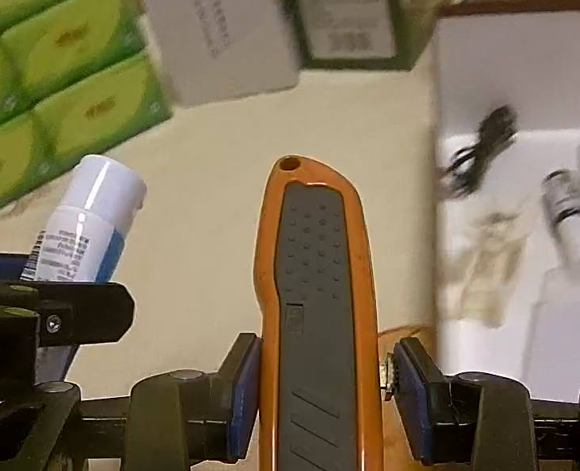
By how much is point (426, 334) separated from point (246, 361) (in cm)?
23.3

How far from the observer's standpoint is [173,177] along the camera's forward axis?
1.733ft

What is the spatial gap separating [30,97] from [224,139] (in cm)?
19.7

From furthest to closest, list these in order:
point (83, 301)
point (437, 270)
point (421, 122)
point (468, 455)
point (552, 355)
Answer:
1. point (421, 122)
2. point (437, 270)
3. point (552, 355)
4. point (83, 301)
5. point (468, 455)

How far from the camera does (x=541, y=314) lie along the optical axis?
1.050 ft

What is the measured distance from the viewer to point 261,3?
54.9cm

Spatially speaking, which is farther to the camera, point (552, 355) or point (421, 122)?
point (421, 122)

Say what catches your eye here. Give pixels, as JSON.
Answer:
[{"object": "black cable", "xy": [476, 150]}]

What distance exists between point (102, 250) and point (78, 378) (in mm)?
216

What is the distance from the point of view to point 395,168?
463 mm

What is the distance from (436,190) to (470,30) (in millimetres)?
124

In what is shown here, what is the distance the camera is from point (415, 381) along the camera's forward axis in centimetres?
10.8

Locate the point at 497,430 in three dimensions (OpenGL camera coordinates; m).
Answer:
(0.029, -0.028, -0.079)

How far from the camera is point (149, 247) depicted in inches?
18.02

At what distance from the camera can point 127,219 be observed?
0.203 meters

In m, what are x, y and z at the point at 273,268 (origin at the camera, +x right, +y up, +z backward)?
(-0.004, -0.008, -0.148)

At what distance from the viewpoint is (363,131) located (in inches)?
20.28

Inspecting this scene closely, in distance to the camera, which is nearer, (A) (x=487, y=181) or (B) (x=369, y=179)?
(A) (x=487, y=181)
